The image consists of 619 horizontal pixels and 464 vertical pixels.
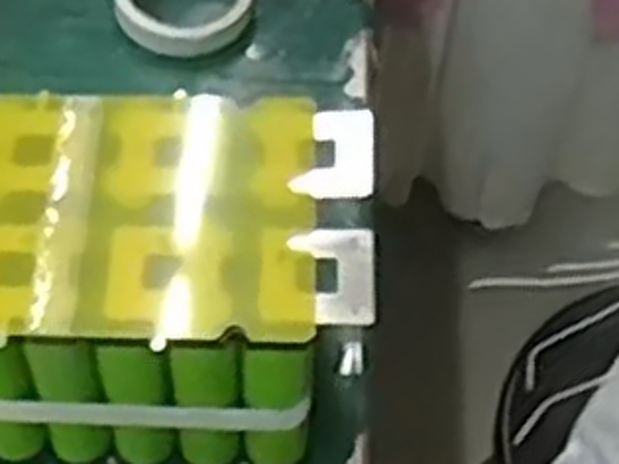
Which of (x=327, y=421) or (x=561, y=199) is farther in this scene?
(x=561, y=199)

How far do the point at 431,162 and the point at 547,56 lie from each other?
0.628 ft

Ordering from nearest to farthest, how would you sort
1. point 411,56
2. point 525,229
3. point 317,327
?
point 317,327
point 411,56
point 525,229

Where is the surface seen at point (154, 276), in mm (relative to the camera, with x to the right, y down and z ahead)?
(-69, 20, 571)

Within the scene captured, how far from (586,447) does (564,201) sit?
907mm

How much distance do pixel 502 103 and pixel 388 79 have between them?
0.12 meters

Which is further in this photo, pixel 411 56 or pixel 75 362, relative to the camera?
pixel 411 56

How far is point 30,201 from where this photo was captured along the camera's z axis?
1.935 ft

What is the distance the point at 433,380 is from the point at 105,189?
1.03m

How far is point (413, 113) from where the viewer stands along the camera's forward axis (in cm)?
139.5

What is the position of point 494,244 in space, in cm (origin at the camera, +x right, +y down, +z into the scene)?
(21.2, 1.5, 151.7)

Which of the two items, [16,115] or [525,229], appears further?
[525,229]

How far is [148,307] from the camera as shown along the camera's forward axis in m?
0.57

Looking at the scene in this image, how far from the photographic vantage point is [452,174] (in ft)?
4.81

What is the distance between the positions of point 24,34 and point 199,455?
334 mm

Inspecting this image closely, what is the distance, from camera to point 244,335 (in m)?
0.56

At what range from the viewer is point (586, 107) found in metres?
1.38

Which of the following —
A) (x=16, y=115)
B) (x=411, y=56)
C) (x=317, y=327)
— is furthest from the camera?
(x=411, y=56)

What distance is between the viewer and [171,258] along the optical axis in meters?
0.57

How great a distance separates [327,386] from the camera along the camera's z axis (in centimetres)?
67.1

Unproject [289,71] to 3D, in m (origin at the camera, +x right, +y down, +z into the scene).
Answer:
(-0.013, -0.103, 0.826)

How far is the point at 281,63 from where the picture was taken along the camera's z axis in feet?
2.73

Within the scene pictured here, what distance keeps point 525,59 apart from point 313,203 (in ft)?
2.54
